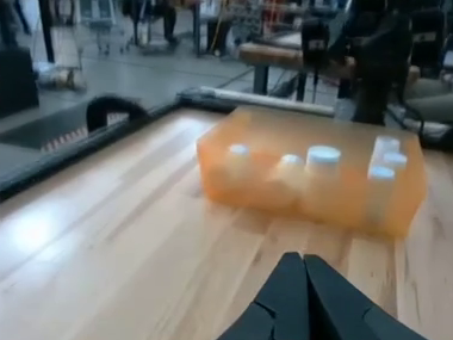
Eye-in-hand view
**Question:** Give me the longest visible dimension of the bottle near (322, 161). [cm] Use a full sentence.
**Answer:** The maximum extent of the bottle near (322, 161) is roughly 7.6 cm.

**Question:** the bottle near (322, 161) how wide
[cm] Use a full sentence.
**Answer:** The width of the bottle near (322, 161) is 3.3 cm.

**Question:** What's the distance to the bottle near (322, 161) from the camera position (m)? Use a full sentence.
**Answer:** The range from the camera to the bottle near (322, 161) is 0.401 m.

